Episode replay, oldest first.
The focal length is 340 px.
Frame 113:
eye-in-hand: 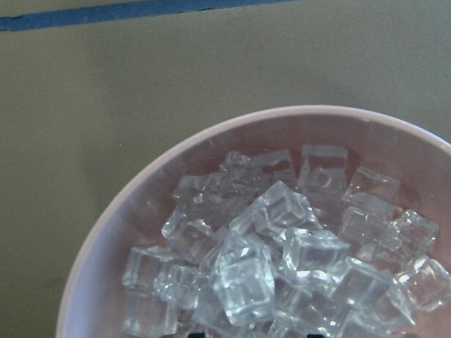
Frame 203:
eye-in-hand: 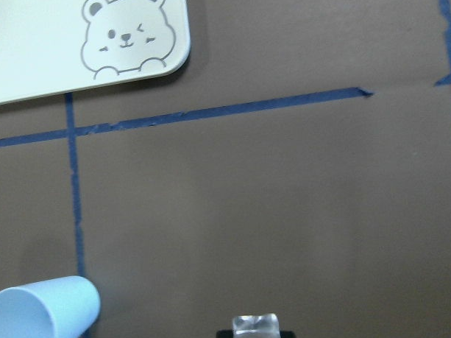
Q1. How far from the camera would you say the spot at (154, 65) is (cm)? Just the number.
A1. 36.7

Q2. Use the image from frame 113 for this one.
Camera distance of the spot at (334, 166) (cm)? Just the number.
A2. 17.9

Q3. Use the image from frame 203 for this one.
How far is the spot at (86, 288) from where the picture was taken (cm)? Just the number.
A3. 35.6

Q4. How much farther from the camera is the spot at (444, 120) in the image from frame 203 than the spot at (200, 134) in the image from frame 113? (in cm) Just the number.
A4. 17.9

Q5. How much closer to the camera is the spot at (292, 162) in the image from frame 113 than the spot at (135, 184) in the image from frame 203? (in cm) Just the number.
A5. 18.3

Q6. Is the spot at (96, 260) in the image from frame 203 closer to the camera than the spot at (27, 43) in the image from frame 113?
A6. no

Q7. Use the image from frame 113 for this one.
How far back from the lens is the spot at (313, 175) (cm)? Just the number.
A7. 18.0

